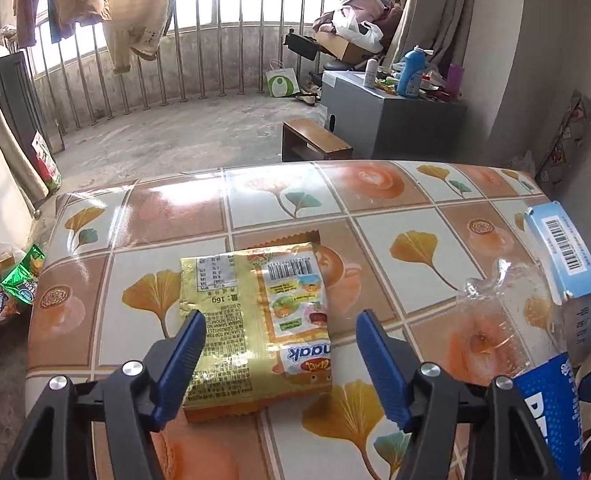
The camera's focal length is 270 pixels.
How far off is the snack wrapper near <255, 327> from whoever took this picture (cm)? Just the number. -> 13.8
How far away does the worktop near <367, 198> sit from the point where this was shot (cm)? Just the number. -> 24.7
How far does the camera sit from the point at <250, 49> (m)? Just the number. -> 1.635
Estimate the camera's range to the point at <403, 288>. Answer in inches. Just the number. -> 7.1
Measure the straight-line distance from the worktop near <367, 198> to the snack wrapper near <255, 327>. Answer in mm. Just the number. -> 163
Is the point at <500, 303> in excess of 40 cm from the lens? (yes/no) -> No.
